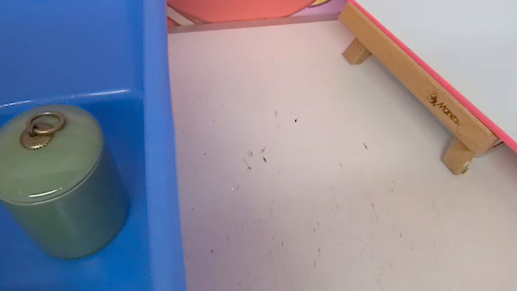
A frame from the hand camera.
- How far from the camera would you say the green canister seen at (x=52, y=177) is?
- 298 millimeters
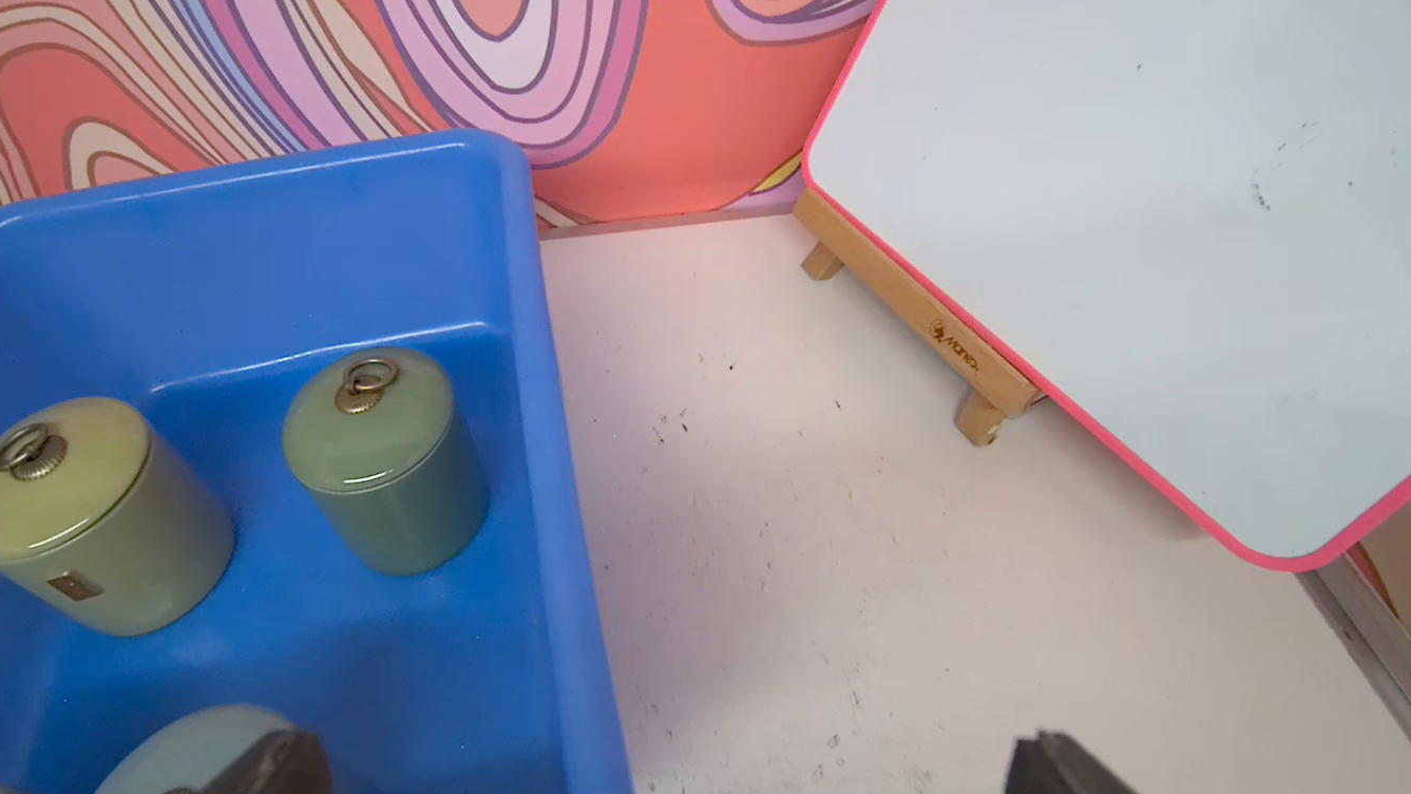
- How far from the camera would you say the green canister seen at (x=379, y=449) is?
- 325 millimeters
